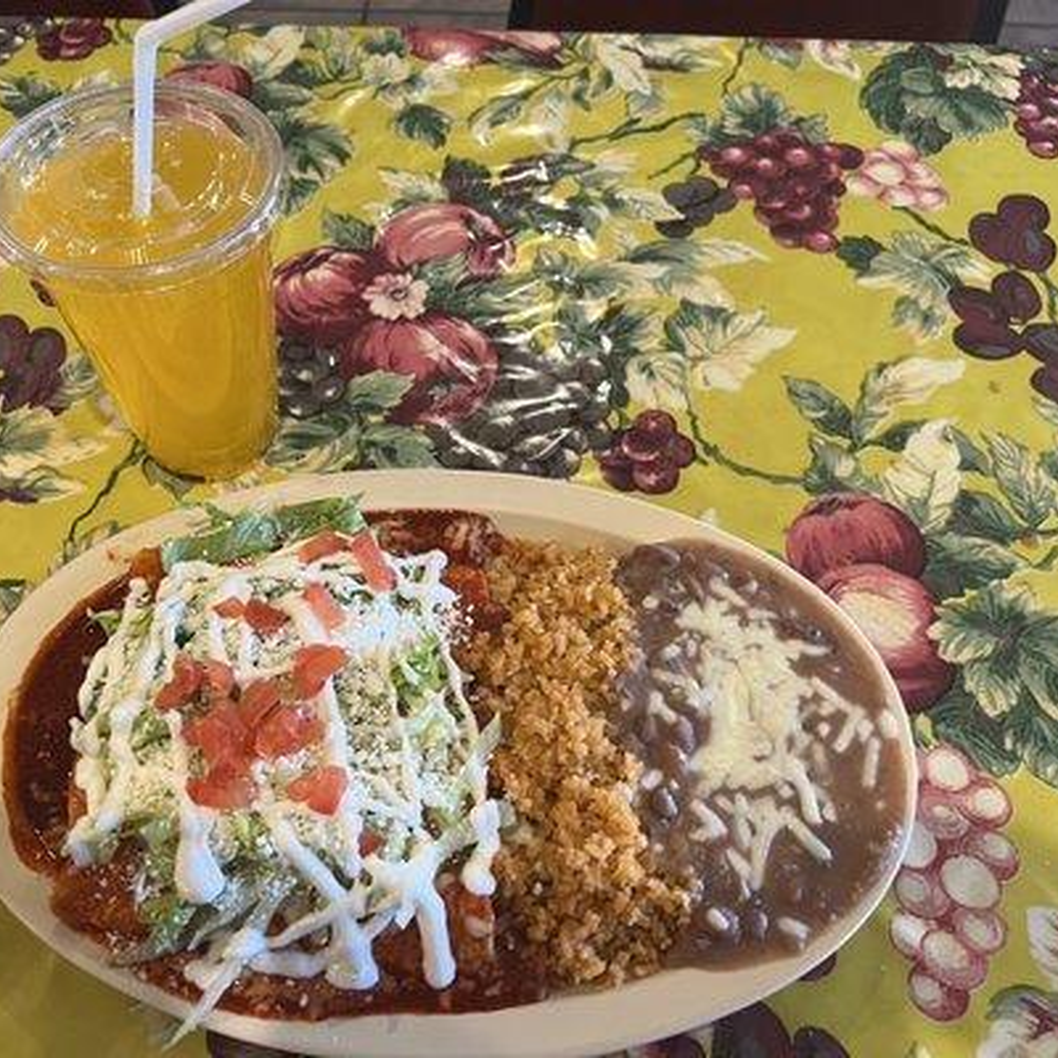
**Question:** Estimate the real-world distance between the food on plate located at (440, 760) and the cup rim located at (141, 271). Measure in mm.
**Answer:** In the real scene, the food on plate located at (440, 760) and the cup rim located at (141, 271) are separated by 180 mm, point to point.

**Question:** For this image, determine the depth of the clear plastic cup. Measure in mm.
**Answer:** In camera coordinates, the clear plastic cup has a depth of 654 mm.

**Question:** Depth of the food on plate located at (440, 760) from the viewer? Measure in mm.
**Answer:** The camera sees the food on plate located at (440, 760) at a depth of 619 mm.

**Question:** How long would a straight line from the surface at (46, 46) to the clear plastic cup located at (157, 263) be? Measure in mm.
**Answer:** From the surface at (46, 46) to the clear plastic cup located at (157, 263) it is 240 mm.

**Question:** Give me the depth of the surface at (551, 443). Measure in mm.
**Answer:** Along the camera's viewing axis, the surface at (551, 443) is 730 mm out.

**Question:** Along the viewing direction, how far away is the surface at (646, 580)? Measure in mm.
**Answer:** Relative to the camera, the surface at (646, 580) sits at a depth of 654 mm.

